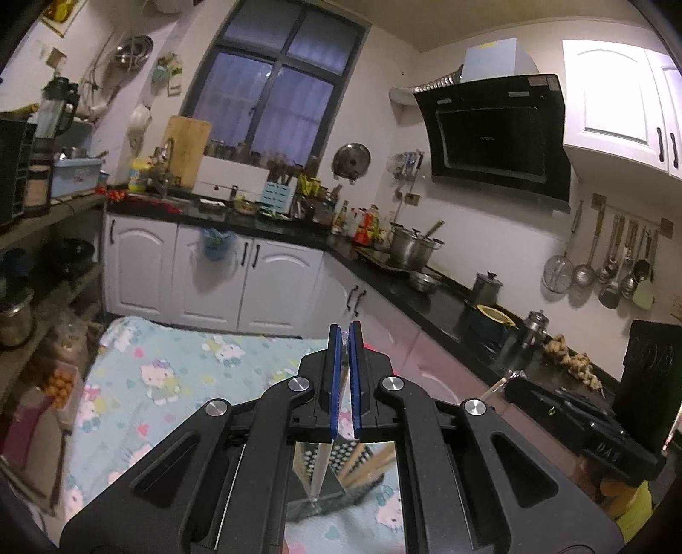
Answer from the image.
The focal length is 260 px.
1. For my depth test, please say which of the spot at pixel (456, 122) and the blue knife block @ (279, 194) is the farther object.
the blue knife block @ (279, 194)
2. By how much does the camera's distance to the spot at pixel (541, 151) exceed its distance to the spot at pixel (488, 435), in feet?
2.4 ft
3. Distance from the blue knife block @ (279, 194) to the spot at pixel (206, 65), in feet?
3.9 ft
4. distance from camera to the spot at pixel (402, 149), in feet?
6.1 ft
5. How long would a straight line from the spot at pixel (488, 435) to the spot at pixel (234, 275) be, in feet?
4.6 ft
